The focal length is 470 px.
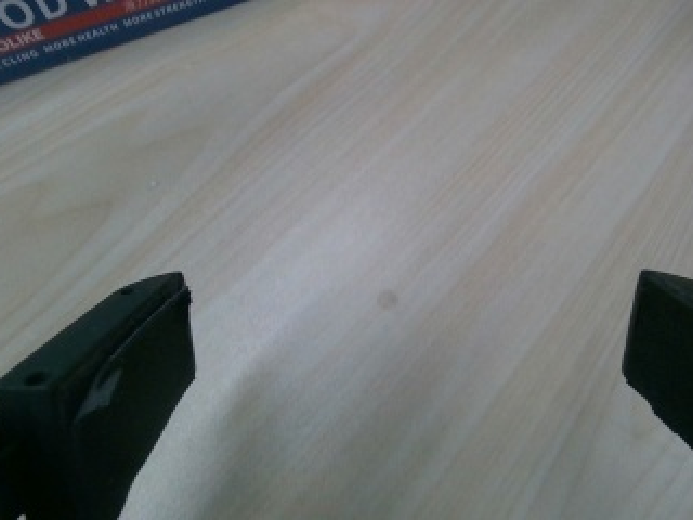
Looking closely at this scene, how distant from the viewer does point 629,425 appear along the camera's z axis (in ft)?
0.441

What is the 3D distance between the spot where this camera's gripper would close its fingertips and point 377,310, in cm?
3.2

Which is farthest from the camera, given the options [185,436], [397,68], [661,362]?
[397,68]

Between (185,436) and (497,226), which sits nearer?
(185,436)

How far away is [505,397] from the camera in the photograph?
0.445 ft

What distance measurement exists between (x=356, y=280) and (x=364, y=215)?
0.90 inches

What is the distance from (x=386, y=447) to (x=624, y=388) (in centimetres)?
7.5

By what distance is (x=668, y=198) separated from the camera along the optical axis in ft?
0.541

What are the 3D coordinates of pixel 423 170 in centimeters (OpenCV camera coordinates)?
(2.7, -3.1, 16.3)

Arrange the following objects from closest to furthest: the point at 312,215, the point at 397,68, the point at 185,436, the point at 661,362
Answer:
the point at 661,362, the point at 185,436, the point at 312,215, the point at 397,68

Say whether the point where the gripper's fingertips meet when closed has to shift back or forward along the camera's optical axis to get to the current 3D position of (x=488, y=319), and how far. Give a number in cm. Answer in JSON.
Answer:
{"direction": "forward", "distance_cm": 3.1}

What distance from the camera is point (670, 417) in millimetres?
80

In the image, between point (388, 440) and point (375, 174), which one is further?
point (375, 174)

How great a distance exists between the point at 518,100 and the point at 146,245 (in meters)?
0.143

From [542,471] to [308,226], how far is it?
3.92 inches

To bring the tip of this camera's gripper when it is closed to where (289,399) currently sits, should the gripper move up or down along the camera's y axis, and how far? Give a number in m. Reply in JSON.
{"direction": "down", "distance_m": 0.032}

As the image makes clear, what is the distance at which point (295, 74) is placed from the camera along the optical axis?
17.5 centimetres

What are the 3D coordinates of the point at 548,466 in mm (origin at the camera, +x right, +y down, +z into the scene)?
(57, 58, 129)

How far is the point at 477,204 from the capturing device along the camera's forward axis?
0.159 m

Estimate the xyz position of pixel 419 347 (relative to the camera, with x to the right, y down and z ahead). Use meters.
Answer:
(0.022, 0.026, 0.140)

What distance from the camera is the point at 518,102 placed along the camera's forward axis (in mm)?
177

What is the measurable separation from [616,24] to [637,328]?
170 mm

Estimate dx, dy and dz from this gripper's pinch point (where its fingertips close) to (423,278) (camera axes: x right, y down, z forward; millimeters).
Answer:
(11, -2, 35)

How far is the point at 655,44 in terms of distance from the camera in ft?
0.635

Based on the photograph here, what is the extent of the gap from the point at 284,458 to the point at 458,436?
0.048m

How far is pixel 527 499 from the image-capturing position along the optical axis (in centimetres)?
12.6

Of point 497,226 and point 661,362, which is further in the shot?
point 497,226
